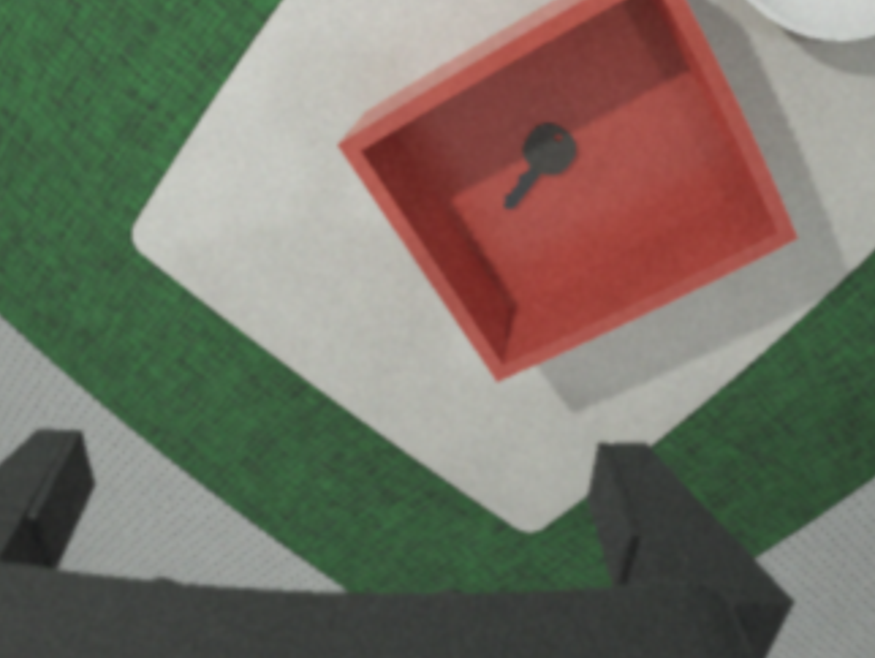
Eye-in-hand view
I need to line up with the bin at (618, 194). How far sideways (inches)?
right: 4.8 inches
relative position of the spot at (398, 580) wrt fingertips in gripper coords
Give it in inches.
right: 0.4 inches, down: 13.1 inches, forward: 10.9 inches
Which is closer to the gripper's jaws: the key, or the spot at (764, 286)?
the key
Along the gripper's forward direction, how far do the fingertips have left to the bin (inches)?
9.7 inches
